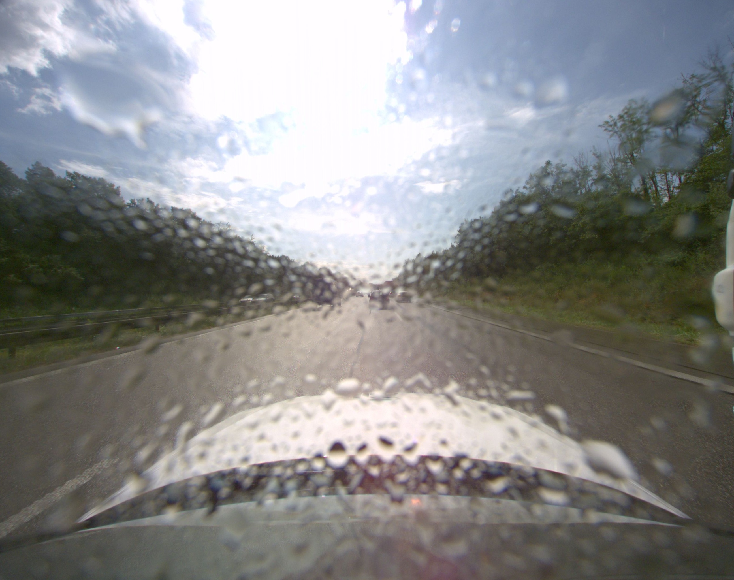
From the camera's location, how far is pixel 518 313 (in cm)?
1732

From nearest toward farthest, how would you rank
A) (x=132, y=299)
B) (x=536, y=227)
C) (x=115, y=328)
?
(x=115, y=328)
(x=536, y=227)
(x=132, y=299)

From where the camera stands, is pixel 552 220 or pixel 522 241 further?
pixel 522 241

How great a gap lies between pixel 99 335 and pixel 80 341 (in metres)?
0.45

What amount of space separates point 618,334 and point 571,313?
7.27 m

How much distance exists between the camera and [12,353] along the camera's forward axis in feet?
20.1

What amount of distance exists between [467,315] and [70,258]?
145 ft

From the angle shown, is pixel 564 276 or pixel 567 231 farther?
pixel 567 231

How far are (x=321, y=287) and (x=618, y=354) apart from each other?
1969cm

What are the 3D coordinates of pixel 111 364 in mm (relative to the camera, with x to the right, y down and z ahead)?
(-5672, 1624, 5975)

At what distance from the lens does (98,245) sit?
37.1 metres

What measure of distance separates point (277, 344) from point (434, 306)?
61.9ft

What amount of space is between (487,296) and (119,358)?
28.8 meters

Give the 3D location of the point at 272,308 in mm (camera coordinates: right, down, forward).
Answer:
(-7443, 1502, 20508)

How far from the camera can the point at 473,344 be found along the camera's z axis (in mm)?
7465

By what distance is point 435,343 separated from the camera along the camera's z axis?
758 centimetres

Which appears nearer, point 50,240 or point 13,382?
point 13,382

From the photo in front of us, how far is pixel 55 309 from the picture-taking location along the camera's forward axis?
89.6ft

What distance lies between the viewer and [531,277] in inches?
985

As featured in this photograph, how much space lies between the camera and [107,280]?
35.4 metres

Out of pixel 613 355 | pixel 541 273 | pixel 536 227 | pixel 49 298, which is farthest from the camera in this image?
pixel 49 298

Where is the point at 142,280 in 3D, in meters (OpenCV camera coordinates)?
(-34.71, -1.19, 41.57)

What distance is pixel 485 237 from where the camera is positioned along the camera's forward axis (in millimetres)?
39009
